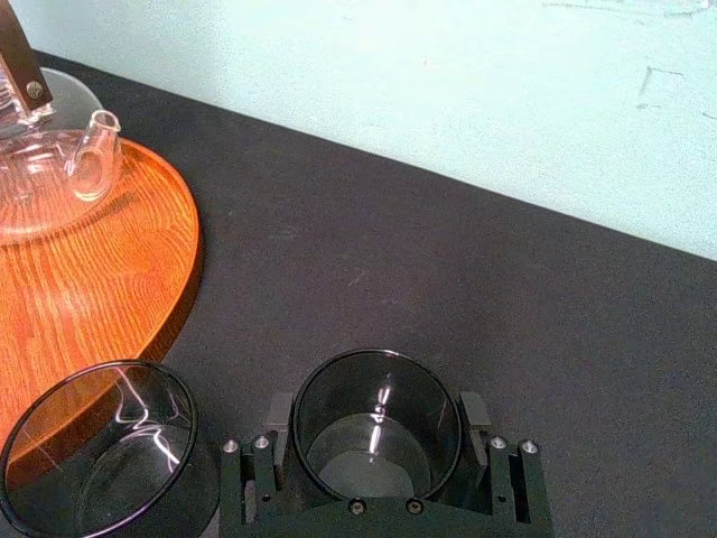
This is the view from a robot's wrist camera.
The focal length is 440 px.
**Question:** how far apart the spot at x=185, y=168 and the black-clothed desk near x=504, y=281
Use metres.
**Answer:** 0.282 metres

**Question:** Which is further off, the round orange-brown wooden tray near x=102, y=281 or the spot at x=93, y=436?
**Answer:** The round orange-brown wooden tray near x=102, y=281

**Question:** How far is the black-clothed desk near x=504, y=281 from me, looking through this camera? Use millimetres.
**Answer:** 308 millimetres

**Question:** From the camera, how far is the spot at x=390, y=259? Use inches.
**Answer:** 12.5 inches

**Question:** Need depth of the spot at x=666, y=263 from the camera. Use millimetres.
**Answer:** 332 millimetres

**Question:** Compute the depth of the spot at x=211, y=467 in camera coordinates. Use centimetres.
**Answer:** 18.5 centimetres

